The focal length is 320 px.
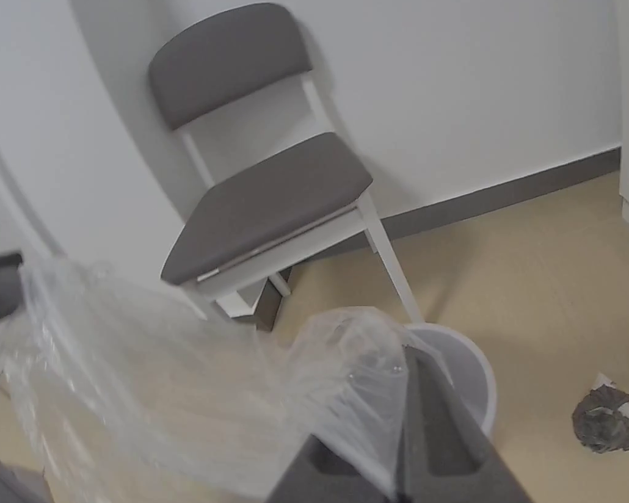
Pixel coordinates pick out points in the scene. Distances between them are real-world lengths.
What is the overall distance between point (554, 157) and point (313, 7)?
31.94 inches

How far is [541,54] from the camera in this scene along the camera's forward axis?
1.839 feet

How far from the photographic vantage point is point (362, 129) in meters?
0.812

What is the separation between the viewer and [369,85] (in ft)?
2.390

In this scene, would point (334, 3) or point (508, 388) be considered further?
point (334, 3)

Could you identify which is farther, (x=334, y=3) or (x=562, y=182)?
(x=562, y=182)

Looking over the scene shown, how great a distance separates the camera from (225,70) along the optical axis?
2.183ft

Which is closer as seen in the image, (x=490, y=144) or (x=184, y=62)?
(x=184, y=62)

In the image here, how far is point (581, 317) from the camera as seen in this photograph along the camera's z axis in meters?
0.524

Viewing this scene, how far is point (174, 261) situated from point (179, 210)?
0.257m

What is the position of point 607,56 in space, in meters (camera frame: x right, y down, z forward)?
(0.772, -0.505, 0.501)

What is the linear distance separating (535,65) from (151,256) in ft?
3.805

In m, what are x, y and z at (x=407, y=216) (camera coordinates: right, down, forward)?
(0.291, -0.106, 0.960)

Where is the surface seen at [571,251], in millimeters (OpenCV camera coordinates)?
(643, 27, 638)

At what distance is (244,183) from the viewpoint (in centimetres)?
70.2

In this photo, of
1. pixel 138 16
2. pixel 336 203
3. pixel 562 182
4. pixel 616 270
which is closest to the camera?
pixel 336 203

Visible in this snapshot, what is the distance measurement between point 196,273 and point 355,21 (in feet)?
2.135

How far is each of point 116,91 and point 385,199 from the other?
2.532 feet

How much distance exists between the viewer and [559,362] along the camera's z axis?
49.6cm

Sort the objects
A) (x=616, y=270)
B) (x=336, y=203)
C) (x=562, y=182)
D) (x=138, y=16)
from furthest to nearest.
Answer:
1. (x=562, y=182)
2. (x=138, y=16)
3. (x=616, y=270)
4. (x=336, y=203)

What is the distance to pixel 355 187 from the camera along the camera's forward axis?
1.555ft

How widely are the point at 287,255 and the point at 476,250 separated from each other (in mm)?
569

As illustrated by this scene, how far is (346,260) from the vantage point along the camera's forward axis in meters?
1.064
